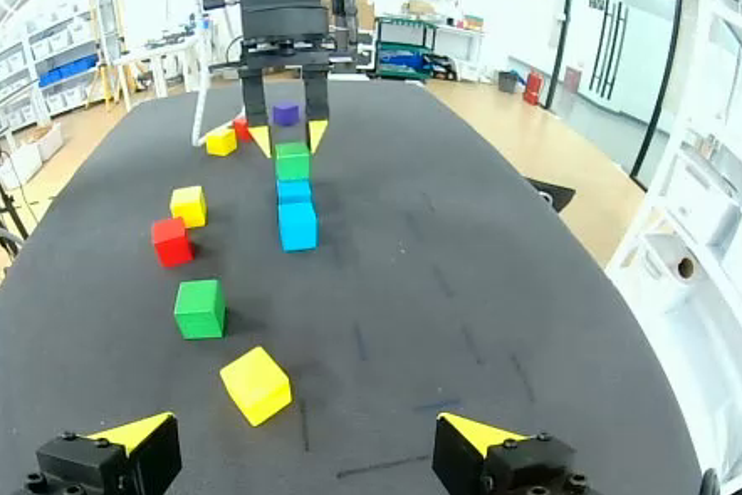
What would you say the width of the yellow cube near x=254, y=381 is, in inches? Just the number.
1.2
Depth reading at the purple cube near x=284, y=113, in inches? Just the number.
19.7
